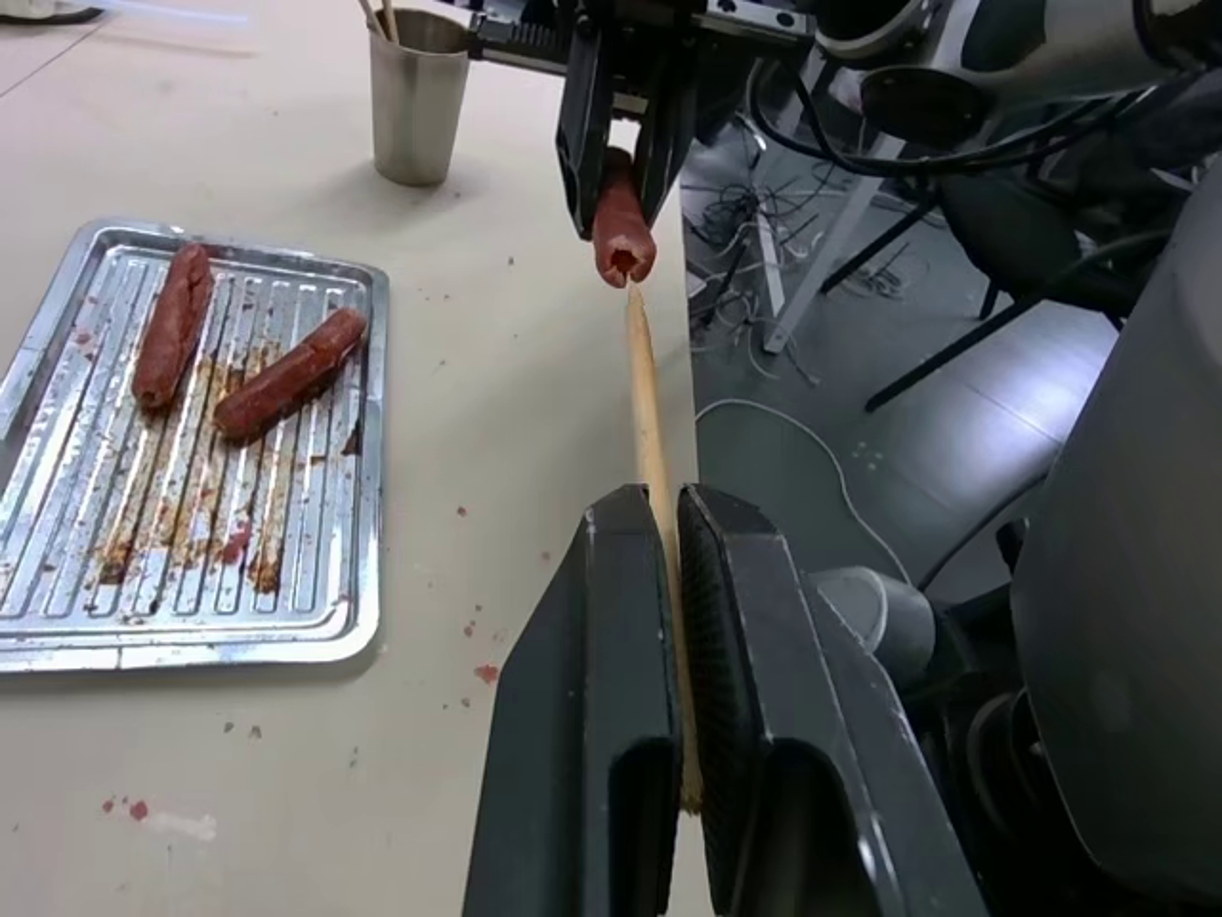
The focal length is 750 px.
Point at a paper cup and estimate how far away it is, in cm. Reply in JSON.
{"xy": [419, 102], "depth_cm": 43.1}
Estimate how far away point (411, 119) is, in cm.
43.5
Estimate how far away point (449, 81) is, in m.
0.429
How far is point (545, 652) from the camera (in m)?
0.069
